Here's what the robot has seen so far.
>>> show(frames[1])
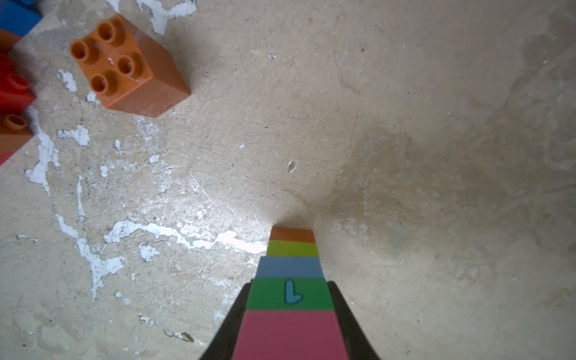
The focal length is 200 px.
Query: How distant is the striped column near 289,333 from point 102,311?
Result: About 7.6 inches
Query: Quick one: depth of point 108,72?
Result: About 4.0 inches
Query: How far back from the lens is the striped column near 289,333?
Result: About 2.5 inches
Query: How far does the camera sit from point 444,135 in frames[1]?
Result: About 5.6 inches
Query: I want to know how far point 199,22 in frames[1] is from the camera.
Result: About 5.2 inches
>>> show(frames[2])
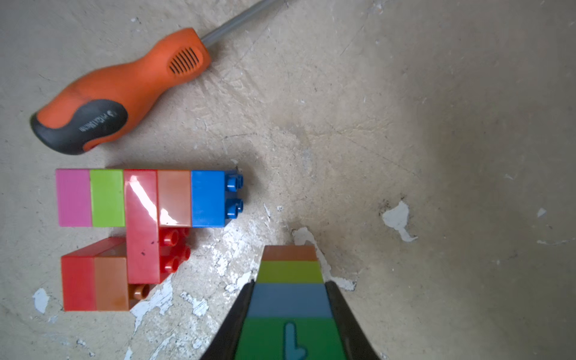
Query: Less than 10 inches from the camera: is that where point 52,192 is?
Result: Yep
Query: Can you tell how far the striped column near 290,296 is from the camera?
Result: About 3.1 inches
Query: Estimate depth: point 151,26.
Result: About 5.5 inches
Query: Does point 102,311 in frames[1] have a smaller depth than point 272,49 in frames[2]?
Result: Nope
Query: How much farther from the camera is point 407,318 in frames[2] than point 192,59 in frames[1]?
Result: 0.8 inches
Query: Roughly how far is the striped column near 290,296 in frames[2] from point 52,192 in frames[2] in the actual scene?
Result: About 7.4 inches
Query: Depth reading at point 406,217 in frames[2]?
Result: About 6.0 inches
